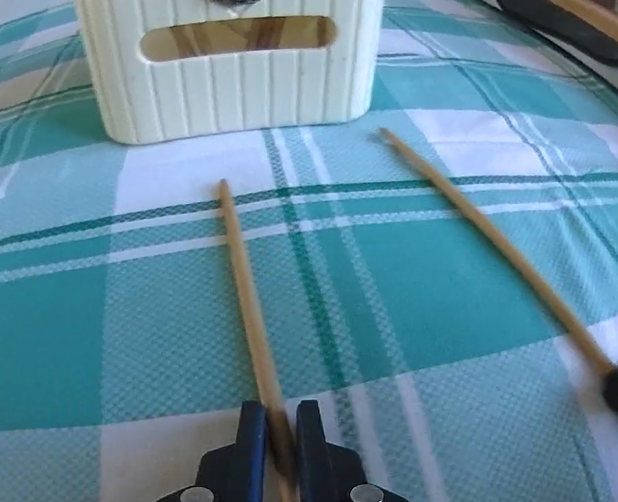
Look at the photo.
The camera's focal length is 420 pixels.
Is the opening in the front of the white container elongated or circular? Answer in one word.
Elongated
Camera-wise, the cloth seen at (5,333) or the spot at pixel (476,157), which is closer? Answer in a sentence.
Between the cloth seen at (5,333) and the spot at pixel (476,157), the lens is nearest to the cloth seen at (5,333).
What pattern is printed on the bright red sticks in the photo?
The sticks aren't bright red; they are a plain light brown, wood-like colour.
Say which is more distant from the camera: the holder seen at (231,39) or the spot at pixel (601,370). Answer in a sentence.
In this photo, of the holder seen at (231,39) and the spot at pixel (601,370), the more distant one is the holder seen at (231,39).
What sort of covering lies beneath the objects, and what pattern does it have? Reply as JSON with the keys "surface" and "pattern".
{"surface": "tablecloth", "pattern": "plaid"}
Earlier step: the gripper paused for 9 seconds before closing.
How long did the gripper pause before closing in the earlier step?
It paused for 9 seconds before closing.
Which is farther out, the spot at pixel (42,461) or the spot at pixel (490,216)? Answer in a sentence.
Depth comparison of the spot at pixel (42,461) and the spot at pixel (490,216): the farther is the spot at pixel (490,216).
